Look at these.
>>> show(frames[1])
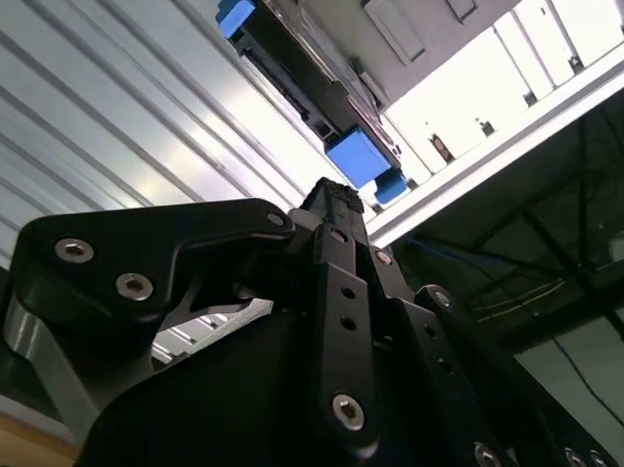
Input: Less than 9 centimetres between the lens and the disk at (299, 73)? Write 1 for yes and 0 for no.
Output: 0
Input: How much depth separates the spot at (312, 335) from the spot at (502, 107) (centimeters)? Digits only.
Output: 27.0
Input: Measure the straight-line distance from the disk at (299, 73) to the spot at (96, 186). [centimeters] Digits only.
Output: 28.2
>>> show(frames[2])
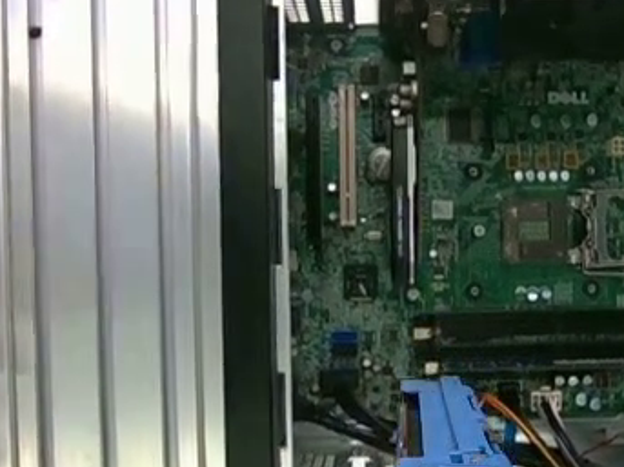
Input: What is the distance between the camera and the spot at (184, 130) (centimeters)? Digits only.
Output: 48.6
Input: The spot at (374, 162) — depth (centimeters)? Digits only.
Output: 44.9
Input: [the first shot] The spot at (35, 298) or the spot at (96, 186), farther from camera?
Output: spot at (96, 186)
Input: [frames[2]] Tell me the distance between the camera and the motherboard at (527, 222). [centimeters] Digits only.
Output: 44.5
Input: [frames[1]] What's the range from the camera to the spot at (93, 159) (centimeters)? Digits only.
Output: 36.6
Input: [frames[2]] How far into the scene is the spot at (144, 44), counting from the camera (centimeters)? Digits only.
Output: 49.2
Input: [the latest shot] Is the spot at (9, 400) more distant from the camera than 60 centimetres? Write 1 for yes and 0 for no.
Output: 0
